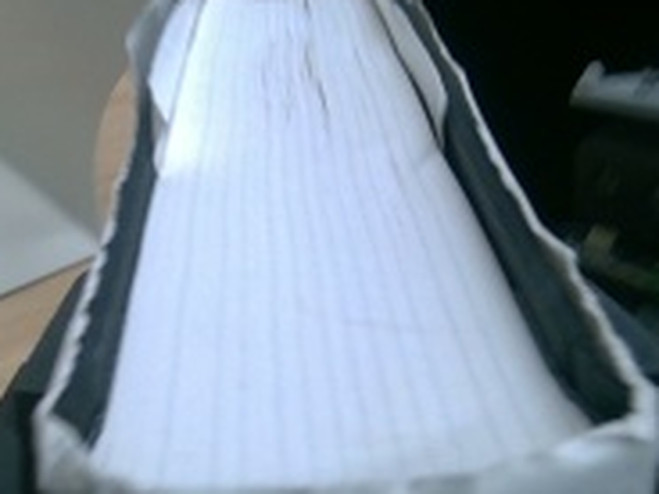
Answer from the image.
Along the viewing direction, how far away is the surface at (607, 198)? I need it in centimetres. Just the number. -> 26.0
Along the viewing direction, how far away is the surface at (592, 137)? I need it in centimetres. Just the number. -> 25.9
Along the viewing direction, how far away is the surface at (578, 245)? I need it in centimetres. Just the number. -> 27.5
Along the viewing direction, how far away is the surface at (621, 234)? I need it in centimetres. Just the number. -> 26.2
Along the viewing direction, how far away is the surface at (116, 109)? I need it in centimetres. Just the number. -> 48.2
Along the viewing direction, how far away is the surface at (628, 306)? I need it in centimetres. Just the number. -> 25.1
